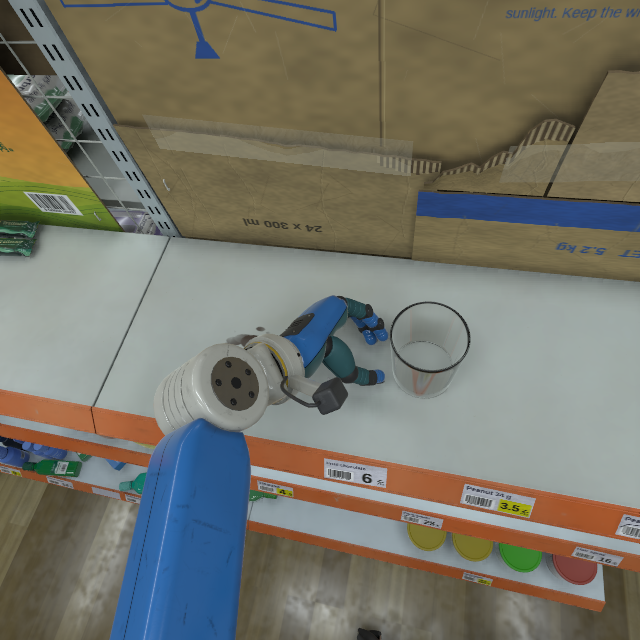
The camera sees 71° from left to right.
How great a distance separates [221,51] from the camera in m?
0.41

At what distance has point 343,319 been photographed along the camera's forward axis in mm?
458

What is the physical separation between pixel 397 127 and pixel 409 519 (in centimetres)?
65.1

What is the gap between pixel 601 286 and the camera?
0.55 meters

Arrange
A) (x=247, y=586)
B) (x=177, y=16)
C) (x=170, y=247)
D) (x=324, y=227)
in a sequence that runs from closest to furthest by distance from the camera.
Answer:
1. (x=177, y=16)
2. (x=324, y=227)
3. (x=170, y=247)
4. (x=247, y=586)

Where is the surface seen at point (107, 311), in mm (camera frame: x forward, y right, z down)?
(627, -299, -12)

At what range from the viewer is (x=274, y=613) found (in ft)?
3.98

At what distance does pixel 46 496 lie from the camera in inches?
56.86

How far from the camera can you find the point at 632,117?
1.208 feet

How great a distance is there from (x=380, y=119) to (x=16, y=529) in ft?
5.40

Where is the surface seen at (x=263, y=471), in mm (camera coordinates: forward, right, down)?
(839, -106, 285)

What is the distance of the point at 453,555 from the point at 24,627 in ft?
4.01

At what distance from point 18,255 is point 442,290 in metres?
0.64

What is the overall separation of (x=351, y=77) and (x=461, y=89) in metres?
0.10

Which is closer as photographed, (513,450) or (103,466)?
(513,450)

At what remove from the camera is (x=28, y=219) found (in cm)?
73.4

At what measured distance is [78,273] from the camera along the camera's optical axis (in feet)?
2.19

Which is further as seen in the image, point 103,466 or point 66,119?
point 103,466

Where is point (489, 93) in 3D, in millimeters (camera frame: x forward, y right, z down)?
(390, 148, -198)

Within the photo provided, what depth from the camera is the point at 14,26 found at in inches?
18.38

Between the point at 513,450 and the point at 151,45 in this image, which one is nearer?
the point at 151,45

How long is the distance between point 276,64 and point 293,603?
1.30 metres

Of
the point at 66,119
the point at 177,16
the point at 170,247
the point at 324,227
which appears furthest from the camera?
the point at 66,119
